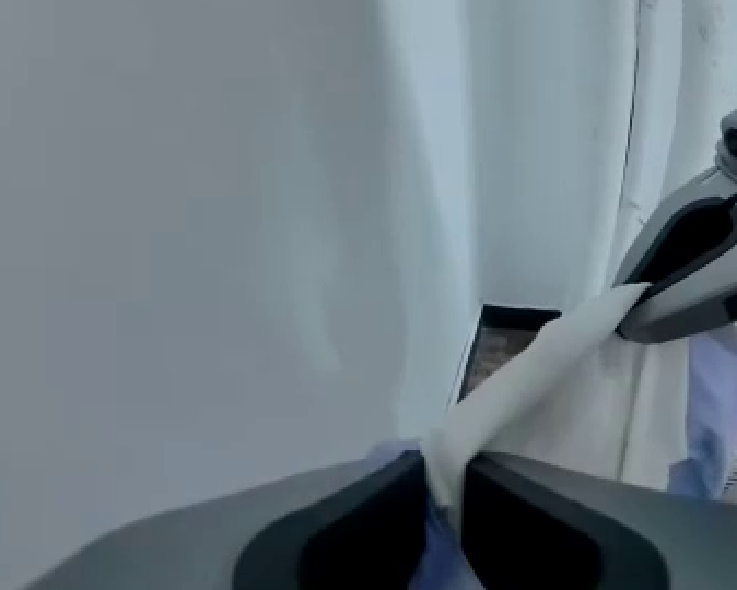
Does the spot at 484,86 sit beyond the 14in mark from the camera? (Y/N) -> Y
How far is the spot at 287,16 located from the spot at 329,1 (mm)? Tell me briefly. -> As the crow flies, the spot at 287,16 to the spot at 329,1 is 61mm.
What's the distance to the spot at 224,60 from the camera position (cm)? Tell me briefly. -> The camera sees the spot at 224,60 at a depth of 15.0cm.
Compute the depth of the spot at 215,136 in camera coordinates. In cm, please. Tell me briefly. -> The estimated depth of the spot at 215,136 from the camera is 15.6cm.
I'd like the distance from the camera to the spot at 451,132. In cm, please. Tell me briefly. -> In camera coordinates, the spot at 451,132 has a depth of 56.7cm.
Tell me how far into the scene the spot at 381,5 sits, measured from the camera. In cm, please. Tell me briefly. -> The spot at 381,5 has a depth from the camera of 27.9cm.
